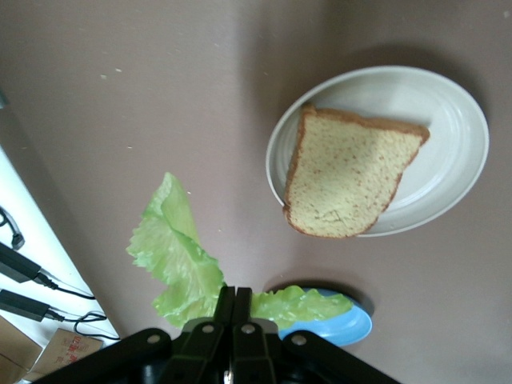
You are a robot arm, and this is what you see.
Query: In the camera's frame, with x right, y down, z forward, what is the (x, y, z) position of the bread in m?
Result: (0.085, -0.031, 0.284)
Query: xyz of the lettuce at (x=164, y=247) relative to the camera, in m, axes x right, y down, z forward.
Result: (-0.051, 0.029, 0.168)
